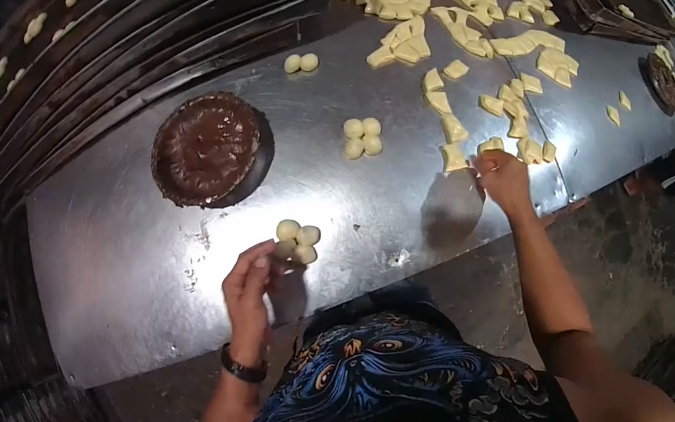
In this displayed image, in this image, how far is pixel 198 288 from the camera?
0.463 meters

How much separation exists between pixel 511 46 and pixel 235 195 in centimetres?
64.3

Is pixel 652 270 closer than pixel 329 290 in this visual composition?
No

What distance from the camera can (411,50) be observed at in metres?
0.524

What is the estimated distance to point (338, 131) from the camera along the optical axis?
0.507 metres

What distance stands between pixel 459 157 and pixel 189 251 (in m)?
0.476

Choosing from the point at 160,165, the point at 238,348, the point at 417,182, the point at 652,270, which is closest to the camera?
the point at 238,348

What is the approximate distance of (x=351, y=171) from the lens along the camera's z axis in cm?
49.9

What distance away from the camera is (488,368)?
19.3 cm

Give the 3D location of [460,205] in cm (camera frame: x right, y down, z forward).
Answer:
(20.4, -1.1, 48.9)

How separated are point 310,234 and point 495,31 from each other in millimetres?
593

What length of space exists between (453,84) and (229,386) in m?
0.598

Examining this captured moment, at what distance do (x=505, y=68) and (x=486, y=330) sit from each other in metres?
1.138

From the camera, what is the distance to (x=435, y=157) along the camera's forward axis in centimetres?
50.1

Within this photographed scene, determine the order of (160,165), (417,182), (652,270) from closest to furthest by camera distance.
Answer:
(160,165)
(417,182)
(652,270)

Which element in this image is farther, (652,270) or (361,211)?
(652,270)

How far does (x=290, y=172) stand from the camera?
49.5 centimetres

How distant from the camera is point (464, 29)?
533 mm

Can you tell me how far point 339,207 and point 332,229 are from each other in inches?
1.43

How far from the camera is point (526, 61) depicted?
1.760ft

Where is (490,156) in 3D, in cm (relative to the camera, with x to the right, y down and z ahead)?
(23.8, -9.1, 44.4)

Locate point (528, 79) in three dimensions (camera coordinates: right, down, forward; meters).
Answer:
(0.388, -0.292, 0.522)

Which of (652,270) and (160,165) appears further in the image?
(652,270)
